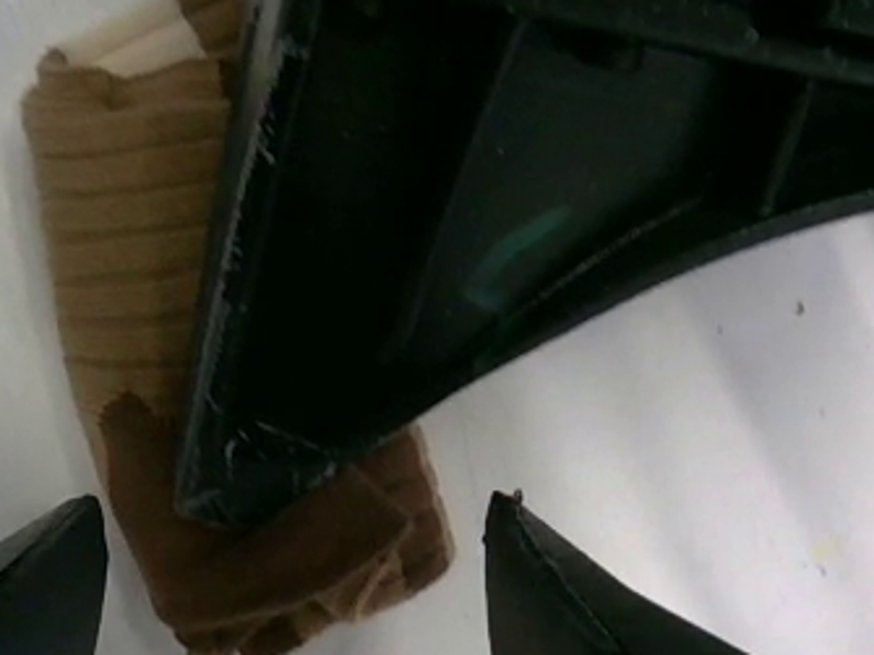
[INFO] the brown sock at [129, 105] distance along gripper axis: 0.05 m.
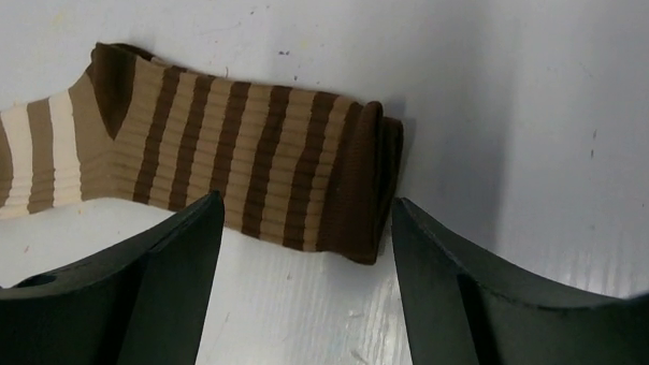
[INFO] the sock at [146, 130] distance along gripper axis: 0.08 m.
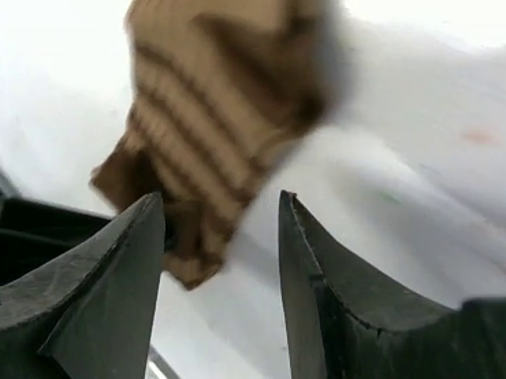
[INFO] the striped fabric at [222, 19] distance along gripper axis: 0.07 m.
